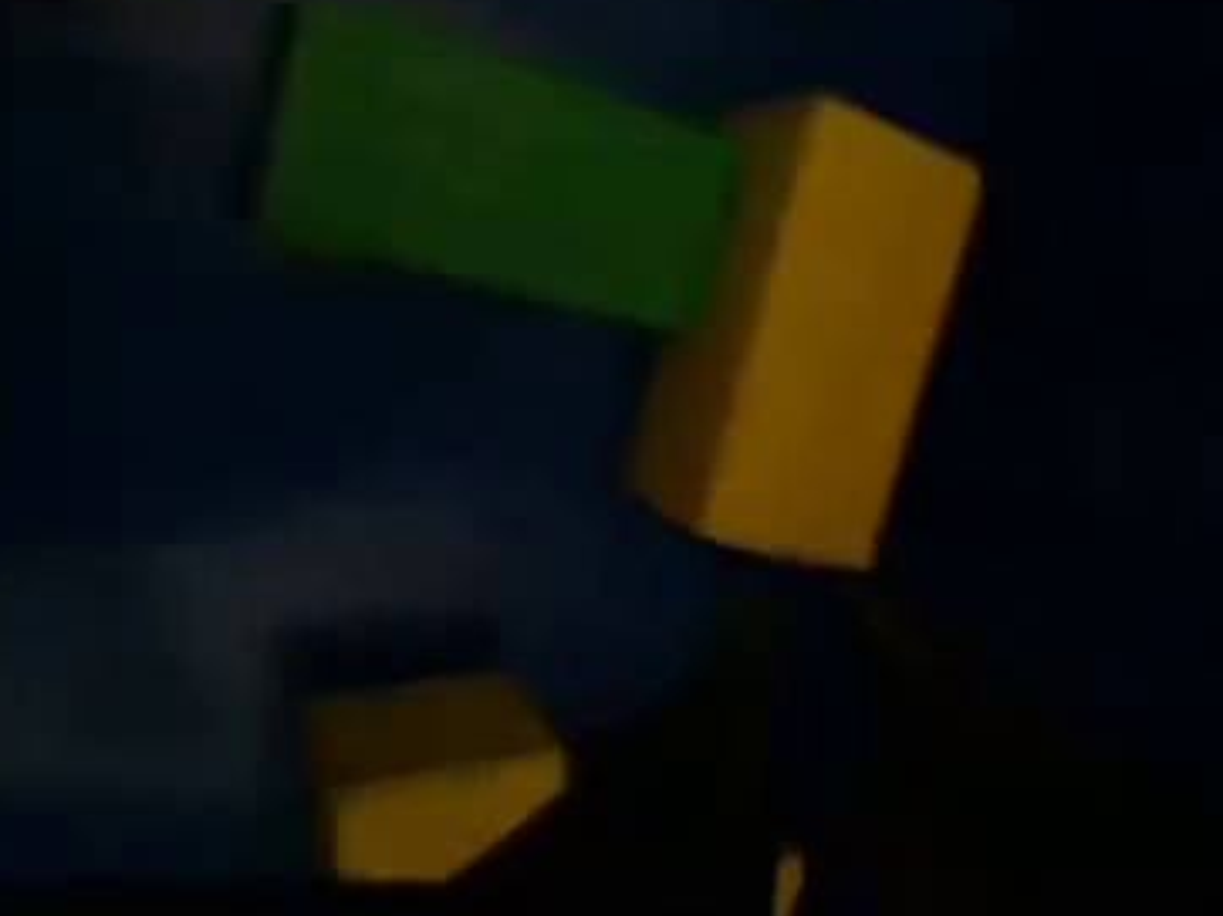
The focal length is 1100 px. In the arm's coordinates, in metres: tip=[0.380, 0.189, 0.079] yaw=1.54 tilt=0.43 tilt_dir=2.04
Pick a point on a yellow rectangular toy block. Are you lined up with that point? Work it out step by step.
Yellow rectangular toy block: pixel (788, 383)
Going straight down, the gripper lands at: (645, 535)
Error right in the image: about 0.013 m
Error up in the image: about 0.024 m
Image right, in the arm's axes = (cos(yaw), sin(yaw)) = (cos(1.54), sin(1.54)) = (0.031, 1.000)
Image up, in the arm's axes = (-sin(yaw), cos(yaw)) = (-1.000, 0.031)
Move = error right * image right + error up * image up = 0.013 * (0.031, 1.000) + 0.024 * (-1.000, 0.031) = (-0.024, 0.014) m
New position = tip + move = (0.380, 0.189) + (-0.024, 0.014) = (0.356, 0.203) m
Length of the move = sqrt((-0.024)^2 + 0.014^2) = 0.028 m
Lined up (within 0.02 m)? 0.028 >= 0.02, so no
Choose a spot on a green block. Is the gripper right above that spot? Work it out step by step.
Green block: pixel (471, 174)
Going straight down, the gripper lands at: (645, 535)
Error right in the image: about -0.027 m
Error up in the image: about 0.049 m
Image right, in the arm's axes = (cos(yaw), sin(yaw)) = (cos(1.54), sin(1.54)) = (0.031, 1.000)
Image up, in the arm's axes = (-sin(yaw), cos(yaw)) = (-1.000, 0.031)
Move = error right * image right + error up * image up = -0.027 * (0.031, 1.000) + 0.049 * (-1.000, 0.031) = (-0.050, -0.025) m
New position = tip + move = (0.380, 0.189) + (-0.050, -0.025) = (0.330, 0.164) m
Length of the move = sqrt((-0.050)^2 + (-0.025)^2) = 0.056 m
Lined up (within 0.02 m)? 0.056 >= 0.02, so no
